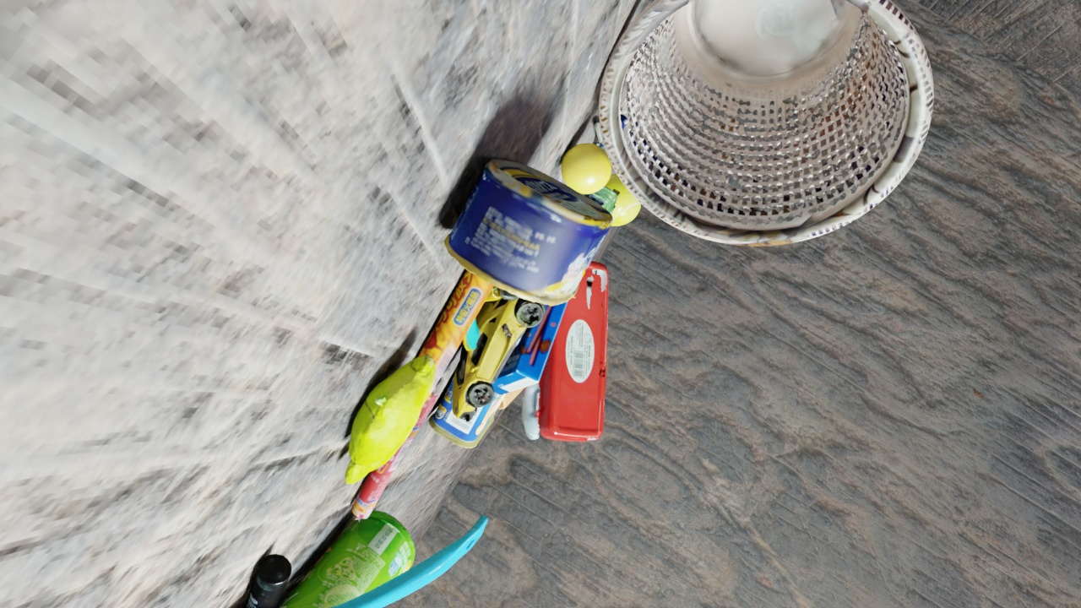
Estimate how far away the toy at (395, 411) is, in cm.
49.4
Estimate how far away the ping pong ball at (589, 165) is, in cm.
61.7
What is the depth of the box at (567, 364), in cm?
86.2
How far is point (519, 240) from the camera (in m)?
0.403
